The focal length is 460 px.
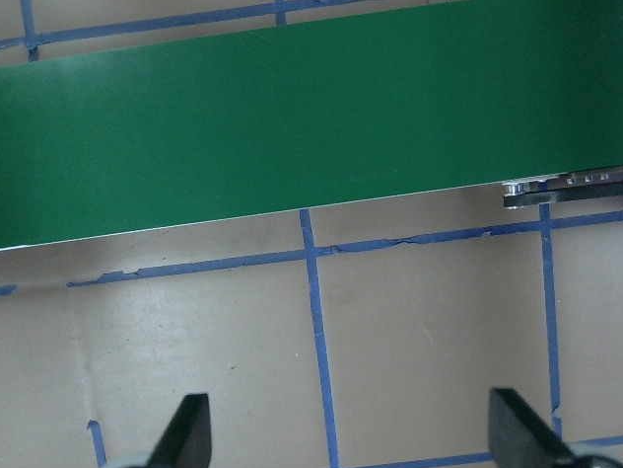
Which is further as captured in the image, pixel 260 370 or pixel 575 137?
pixel 260 370

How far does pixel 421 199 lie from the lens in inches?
17.92

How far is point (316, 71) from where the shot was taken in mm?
374

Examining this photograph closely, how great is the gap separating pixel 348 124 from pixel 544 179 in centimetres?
17.2

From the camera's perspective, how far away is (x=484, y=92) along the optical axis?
0.374 meters

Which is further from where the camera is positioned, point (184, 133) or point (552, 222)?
point (552, 222)

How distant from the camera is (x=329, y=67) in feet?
1.225

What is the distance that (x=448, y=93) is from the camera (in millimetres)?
374

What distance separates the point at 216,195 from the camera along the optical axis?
1.252 ft

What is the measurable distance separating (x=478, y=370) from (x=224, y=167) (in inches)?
12.95

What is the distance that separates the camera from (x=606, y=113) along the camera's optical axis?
374mm

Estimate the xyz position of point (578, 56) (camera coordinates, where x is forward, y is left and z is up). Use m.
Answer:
(0.372, -0.218, 0.145)

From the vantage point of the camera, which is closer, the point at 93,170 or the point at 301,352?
the point at 93,170

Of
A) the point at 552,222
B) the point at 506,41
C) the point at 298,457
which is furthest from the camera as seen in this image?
the point at 298,457

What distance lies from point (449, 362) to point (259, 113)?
1.028ft

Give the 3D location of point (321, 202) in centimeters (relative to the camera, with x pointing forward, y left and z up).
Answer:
(38.0, -0.9, 2.6)

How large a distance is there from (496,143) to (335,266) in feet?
0.615

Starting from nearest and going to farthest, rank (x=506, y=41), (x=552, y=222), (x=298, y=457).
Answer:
1. (x=506, y=41)
2. (x=552, y=222)
3. (x=298, y=457)

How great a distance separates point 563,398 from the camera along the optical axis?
0.479m

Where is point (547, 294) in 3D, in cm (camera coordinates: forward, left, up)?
(46.6, -24.0, -6.2)

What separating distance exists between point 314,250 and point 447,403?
8.38 inches

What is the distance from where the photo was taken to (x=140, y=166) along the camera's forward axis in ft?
1.250

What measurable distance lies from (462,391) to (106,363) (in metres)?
0.372
